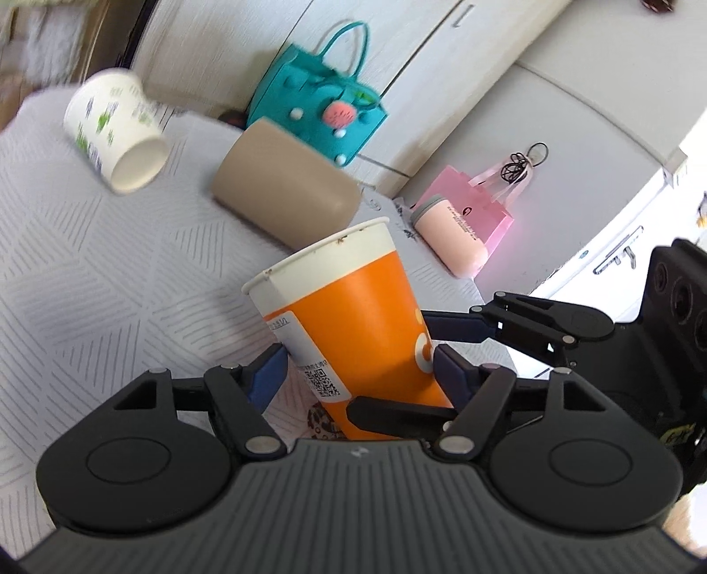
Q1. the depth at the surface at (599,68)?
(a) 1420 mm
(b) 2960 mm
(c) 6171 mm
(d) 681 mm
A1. (d) 681 mm

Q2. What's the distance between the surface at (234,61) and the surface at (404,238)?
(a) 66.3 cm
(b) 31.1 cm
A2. (a) 66.3 cm

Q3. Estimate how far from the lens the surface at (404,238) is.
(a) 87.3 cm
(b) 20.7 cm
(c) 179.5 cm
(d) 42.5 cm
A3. (d) 42.5 cm

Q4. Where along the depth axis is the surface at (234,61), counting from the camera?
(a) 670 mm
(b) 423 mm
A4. (a) 670 mm

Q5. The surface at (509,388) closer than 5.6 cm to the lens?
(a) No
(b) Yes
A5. (a) No

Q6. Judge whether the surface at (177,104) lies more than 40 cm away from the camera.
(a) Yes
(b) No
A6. (a) Yes

